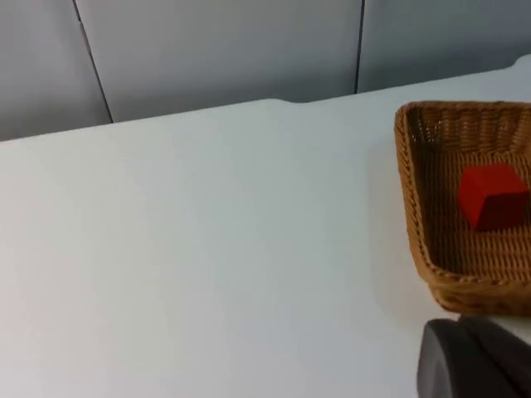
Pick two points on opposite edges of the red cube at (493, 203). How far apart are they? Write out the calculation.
Physical span ≈ 6.9 cm
Opposite edges: (490, 165), (496, 228)
Apparent span = √((496 - 490)² + (228 - 165)²) = 63 px
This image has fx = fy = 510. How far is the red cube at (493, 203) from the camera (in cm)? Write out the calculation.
Distance from the camera = focal length × physical span / apparent span = 510 × 6.9 / 63 = 55.9 cm
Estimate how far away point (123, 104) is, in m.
0.793
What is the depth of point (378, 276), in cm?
52.8
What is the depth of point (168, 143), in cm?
71.9
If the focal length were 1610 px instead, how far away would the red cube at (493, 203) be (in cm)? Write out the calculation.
Distance from the camera = focal length × physical span / apparent span = 1610 × 6.9 / 63 = 176.3 cm
